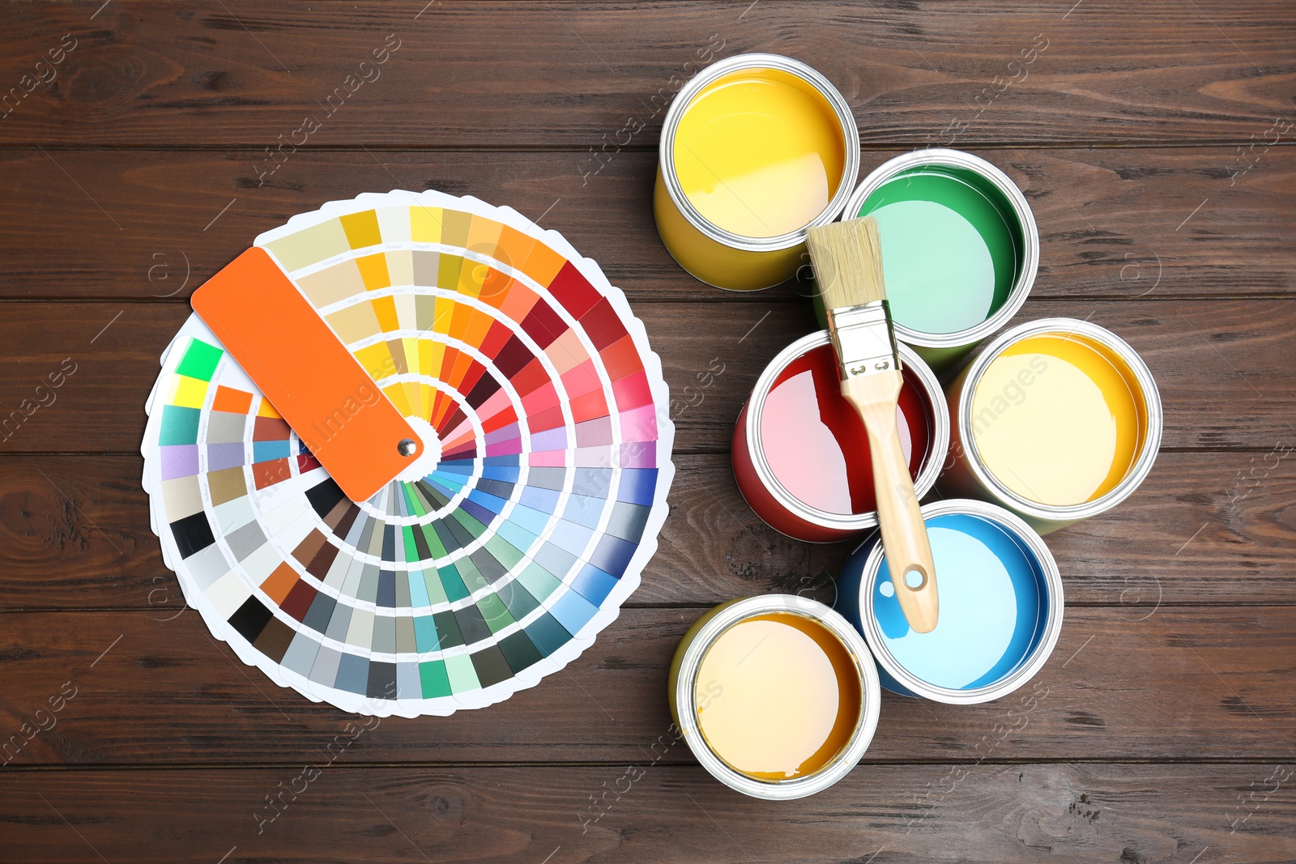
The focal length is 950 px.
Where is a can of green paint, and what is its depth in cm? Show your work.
Location: (950, 248)
Opposite edges: (924, 151), (971, 347)
Size in pixels = √((971 - 924)² + (347 - 151)²) = 202 px
Actual size ≈ 10.6 cm
Distance = focal length · actual size / size in pixels = 950 · 10.6 / 202 = 49.9 cm
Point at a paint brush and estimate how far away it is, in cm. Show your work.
Location: (876, 399)
Opposite edges: (837, 224), (923, 632)
Size in pixels = √((923 - 837)² + (632 - 224)²) = 417 px
Actual size ≈ 19.7 cm
Distance = focal length · actual size / size in pixels = 950 · 19.7 / 417 = 44.9 cm
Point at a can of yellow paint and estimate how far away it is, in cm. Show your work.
Location: (752, 168)
Opposite edges: (708, 283), (796, 62)
Size in pixels = √((796 - 708)² + (283 - 62)²) = 238 px
Actual size ≈ 12.4 cm
Distance = focal length · actual size / size in pixels = 950 · 12.4 / 238 = 49.5 cm
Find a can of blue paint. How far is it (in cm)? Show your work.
Location: (972, 608)
Opposite edges: (866, 641), (1058, 574)
Size in pixels = √((1058 - 866)² + (641 - 574)²) = 203 px
Actual size ≈ 10.4 cm
Distance = focal length · actual size / size in pixels = 950 · 10.4 / 203 = 48.7 cm
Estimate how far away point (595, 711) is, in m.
0.51
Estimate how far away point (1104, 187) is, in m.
0.55
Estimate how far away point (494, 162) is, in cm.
53.8
